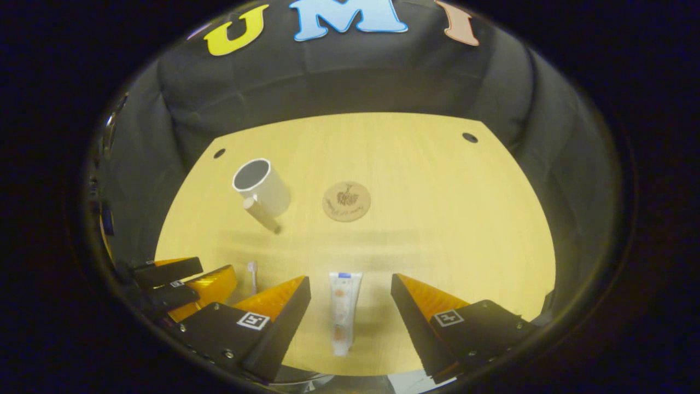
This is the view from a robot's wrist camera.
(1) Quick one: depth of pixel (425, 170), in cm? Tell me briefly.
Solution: The camera sees pixel (425, 170) at a depth of 22.9 cm.
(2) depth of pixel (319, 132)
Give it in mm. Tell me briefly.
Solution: The z-distance from the camera to pixel (319, 132) is 311 mm.
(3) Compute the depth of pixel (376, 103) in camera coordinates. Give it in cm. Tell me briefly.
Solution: Pixel (376, 103) is at a depth of 35.9 cm.
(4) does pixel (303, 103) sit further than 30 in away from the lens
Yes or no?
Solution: No.
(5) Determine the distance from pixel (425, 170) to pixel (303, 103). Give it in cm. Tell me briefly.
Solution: The estimated distance from pixel (303, 103) to pixel (425, 170) is 37.0 cm.
